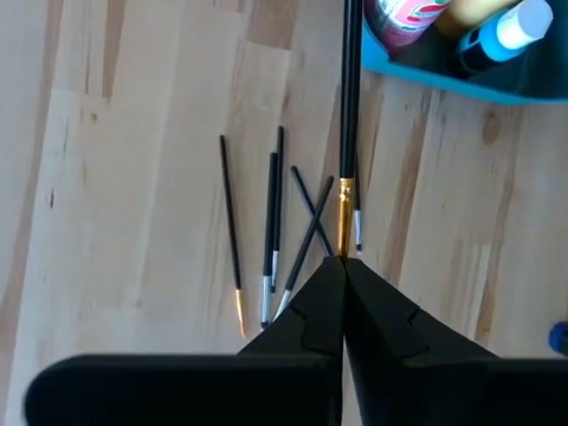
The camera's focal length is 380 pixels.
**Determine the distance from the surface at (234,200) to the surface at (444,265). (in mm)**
Around 201 mm.

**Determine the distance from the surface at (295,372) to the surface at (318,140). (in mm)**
Around 307 mm.

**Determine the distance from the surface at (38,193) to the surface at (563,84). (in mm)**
Around 433 mm.

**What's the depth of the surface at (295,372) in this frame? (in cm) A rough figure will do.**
Maybe 3 cm.

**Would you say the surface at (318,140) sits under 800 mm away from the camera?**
yes

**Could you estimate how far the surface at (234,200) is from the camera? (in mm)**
Around 326 mm.

